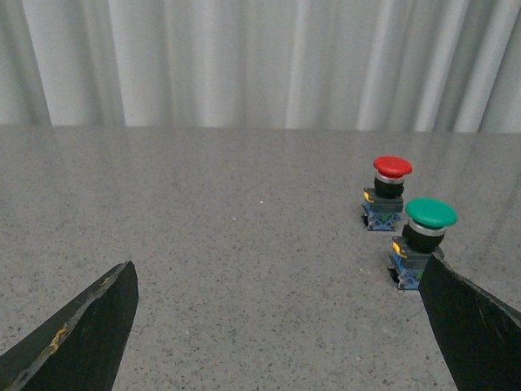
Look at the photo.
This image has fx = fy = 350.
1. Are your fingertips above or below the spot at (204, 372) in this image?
Above
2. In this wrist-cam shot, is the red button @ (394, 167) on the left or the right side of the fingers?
Right
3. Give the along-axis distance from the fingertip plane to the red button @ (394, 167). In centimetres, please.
23.8 cm
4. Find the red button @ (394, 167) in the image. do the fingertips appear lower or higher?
Lower
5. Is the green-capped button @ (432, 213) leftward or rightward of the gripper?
Right
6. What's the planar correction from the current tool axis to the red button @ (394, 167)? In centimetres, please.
14.4 cm right, then 8.2 cm down
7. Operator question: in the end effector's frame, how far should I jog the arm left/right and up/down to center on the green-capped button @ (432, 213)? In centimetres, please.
14.2 cm right, then 8.3 cm down
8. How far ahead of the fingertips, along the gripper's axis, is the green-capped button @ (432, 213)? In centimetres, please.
15.3 cm
